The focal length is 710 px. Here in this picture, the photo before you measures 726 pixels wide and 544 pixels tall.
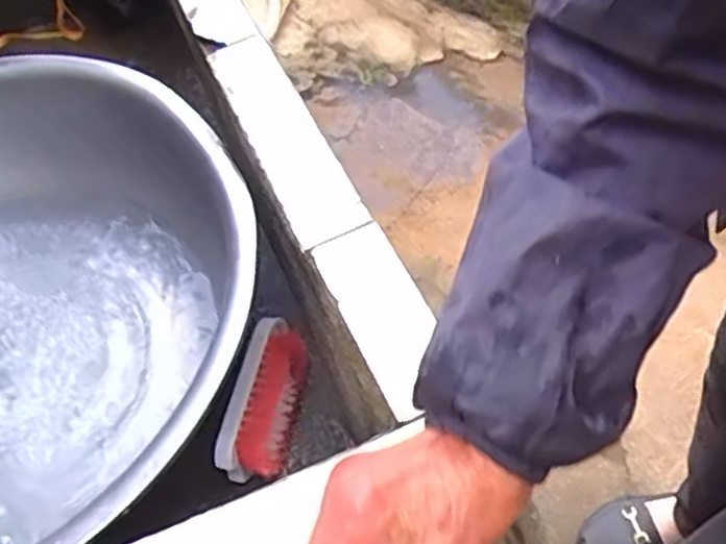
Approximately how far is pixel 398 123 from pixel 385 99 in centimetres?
8.9

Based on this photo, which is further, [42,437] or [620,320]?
[42,437]

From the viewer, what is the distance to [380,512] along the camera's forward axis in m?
0.303

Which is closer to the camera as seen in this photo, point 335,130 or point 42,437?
point 42,437

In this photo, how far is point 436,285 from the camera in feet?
4.205

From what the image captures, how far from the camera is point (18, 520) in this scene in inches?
22.67

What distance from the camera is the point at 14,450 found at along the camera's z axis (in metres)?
0.614

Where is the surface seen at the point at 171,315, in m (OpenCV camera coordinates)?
(-0.183, 0.041, 0.679)

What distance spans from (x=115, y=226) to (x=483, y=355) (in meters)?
0.543

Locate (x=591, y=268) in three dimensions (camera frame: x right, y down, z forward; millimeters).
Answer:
(103, -2, 318)

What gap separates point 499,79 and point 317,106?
1.331 ft

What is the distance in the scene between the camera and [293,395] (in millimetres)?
614

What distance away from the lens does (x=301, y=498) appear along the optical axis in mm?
401

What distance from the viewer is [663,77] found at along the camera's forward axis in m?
0.289

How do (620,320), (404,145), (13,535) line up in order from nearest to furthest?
(620,320), (13,535), (404,145)

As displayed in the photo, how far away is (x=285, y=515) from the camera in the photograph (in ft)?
1.300

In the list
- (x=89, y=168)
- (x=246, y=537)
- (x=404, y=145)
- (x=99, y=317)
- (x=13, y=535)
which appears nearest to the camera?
(x=246, y=537)

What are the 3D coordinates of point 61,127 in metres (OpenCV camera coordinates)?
(-0.307, -0.147, 0.721)

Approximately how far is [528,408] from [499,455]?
0.088 ft

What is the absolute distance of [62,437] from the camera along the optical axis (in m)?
0.623

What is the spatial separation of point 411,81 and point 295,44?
30.8cm

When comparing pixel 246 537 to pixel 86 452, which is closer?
pixel 246 537

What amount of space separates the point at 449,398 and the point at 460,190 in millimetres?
1094
